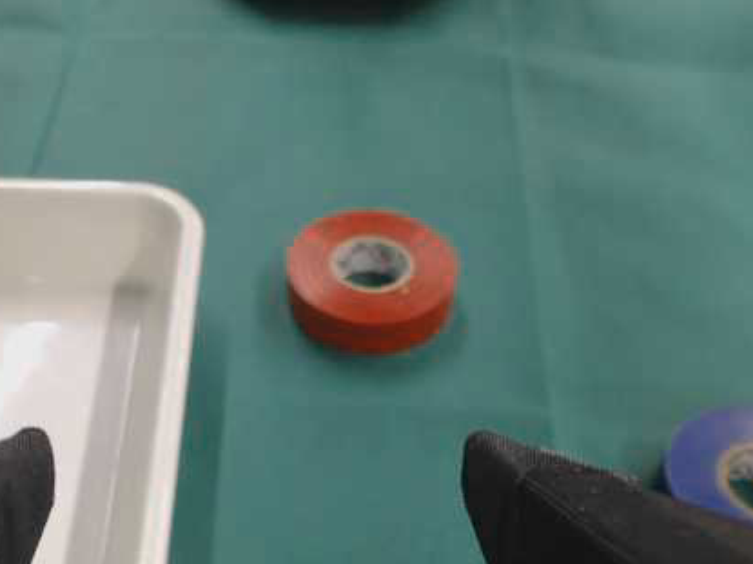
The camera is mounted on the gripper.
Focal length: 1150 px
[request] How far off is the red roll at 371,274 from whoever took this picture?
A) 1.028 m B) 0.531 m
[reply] B
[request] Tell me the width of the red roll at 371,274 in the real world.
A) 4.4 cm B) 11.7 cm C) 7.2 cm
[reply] C
